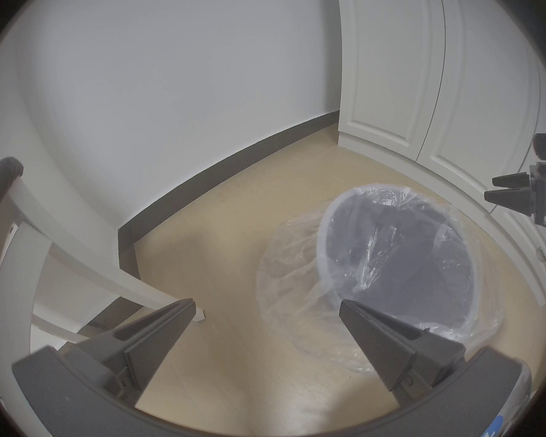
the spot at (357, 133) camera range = 65.9 cm.
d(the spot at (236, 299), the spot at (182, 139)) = 53.3 cm.
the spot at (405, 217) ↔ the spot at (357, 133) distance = 63.0 cm.
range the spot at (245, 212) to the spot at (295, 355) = 43.6 cm.
